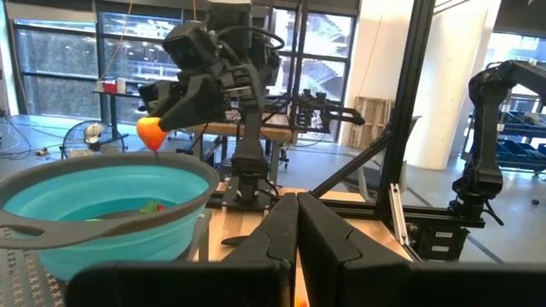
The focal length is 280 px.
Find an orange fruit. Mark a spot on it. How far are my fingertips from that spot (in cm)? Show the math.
Where the fingertips would meet: at (300, 204), depth ≈ 11.0 cm
Orange fruit: at (151, 132), depth ≈ 28.9 cm
Ahead = object depth - fingertip depth = 28.9 - 11.0 = 17.9 cm
Right of the fingertips ≈ -14.0 cm
Down from the fingertips ≈ -4.4 cm
Distance = √(ahead² + right² + down²) = √(17.9² + (-14.0)² + (-4.4)²) = 23.1 cm
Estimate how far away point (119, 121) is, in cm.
381.9
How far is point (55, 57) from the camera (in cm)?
382.7
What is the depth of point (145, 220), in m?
0.210
